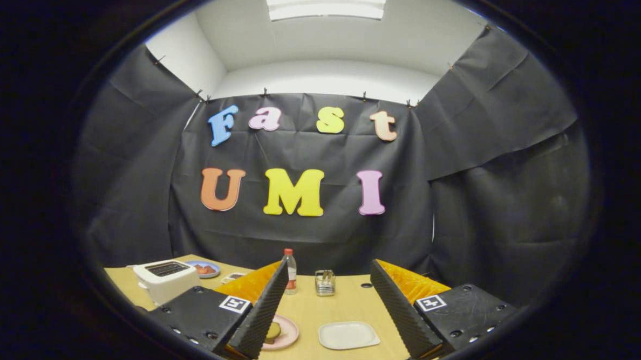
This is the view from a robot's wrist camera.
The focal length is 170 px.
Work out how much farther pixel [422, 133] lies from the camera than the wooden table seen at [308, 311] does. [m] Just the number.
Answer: 0.724
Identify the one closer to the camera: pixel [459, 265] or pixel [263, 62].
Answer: pixel [459, 265]
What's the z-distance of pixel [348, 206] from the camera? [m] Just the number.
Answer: 0.999
